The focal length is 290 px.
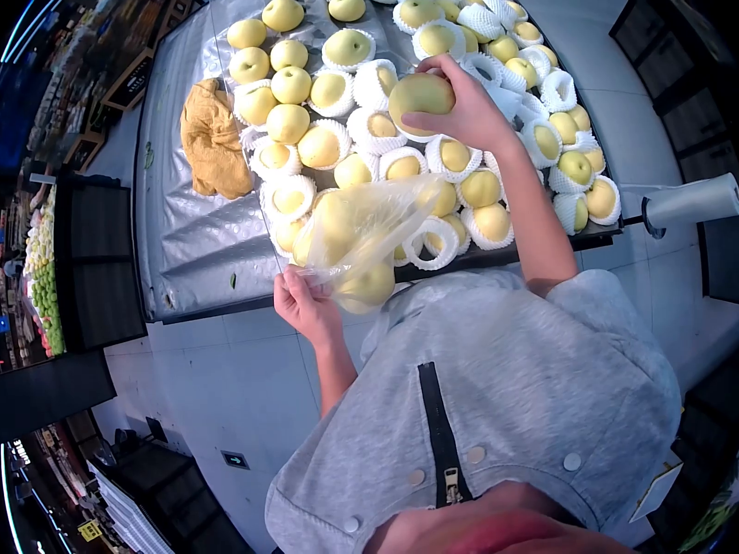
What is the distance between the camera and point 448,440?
196mm

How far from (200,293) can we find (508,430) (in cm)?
87.8

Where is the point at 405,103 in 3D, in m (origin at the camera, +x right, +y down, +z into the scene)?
(0.042, -0.195, 0.275)

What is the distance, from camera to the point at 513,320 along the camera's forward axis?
28.4 centimetres

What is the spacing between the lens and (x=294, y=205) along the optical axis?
1.788ft

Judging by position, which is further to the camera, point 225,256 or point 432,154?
point 225,256

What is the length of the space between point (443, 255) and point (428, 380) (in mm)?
282

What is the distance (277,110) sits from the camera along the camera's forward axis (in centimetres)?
44.5

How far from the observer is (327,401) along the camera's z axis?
41.0 centimetres

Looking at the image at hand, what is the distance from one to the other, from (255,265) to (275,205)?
23.9 cm

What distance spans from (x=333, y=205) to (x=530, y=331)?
34.6 centimetres

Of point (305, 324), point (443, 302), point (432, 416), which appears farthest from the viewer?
point (443, 302)

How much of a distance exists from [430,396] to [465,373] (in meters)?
0.04

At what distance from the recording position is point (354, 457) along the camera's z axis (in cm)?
22.0

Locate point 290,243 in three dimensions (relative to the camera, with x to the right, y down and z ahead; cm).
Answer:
(-16.6, -7.2, 58.4)

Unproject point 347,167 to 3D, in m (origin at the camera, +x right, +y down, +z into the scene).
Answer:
(-0.041, -0.212, 0.522)

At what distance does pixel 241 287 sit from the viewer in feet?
2.43

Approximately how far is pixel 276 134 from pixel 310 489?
550 millimetres

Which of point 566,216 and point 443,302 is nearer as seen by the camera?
point 443,302

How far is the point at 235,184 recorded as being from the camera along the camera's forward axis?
1.856 feet

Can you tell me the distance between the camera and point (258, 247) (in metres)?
0.70

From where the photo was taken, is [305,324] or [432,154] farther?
[432,154]

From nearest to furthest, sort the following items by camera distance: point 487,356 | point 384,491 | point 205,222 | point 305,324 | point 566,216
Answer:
point 384,491 < point 487,356 < point 305,324 < point 566,216 < point 205,222
